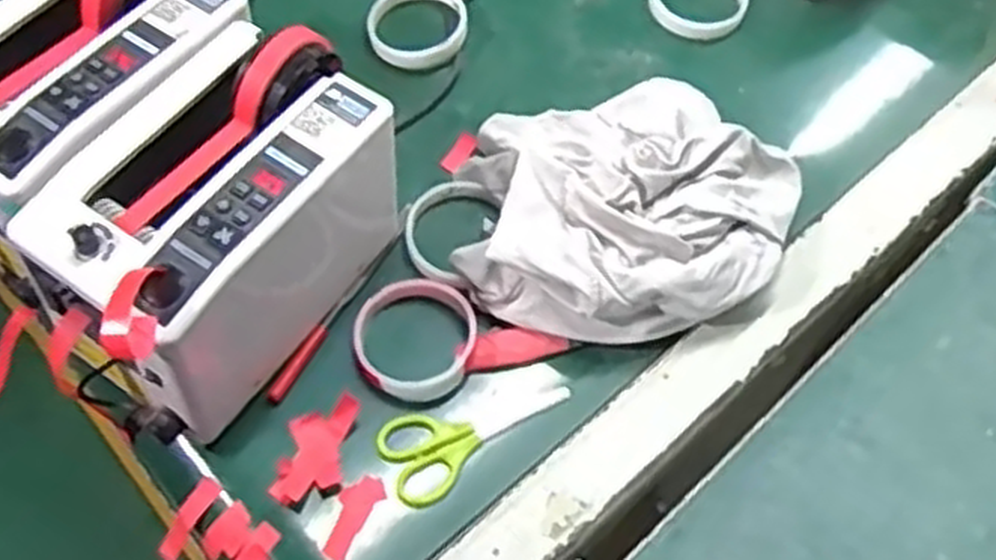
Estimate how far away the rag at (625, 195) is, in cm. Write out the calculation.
Edge pixels: (454, 176), (800, 176)
True size parallel to the image plane: about 24.7 cm
Apparent size = 800 - 454 = 346 px
Focal length: about 990 px
Distance from the camera = focal length * true size / apparent size = 990 * 24.7 / 346 = 70.7 cm
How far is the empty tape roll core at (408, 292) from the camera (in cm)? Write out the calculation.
Edge pixels: (351, 335), (478, 335)
True size parallel to the image plane: about 8.6 cm
Apparent size = 478 - 351 = 127 px
Distance from the camera = focal length * true size / apparent size = 990 * 8.6 / 127 = 67.0 cm
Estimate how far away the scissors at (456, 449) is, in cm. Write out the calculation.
Edge pixels: (408, 507), (560, 386)
True size parallel to the image plane: about 12.8 cm
Apparent size = sqrt((560 - 408)^2 + (507 - 386)^2) = 194 px
Distance from the camera = focal length * true size / apparent size = 990 * 12.8 / 194 = 65.3 cm
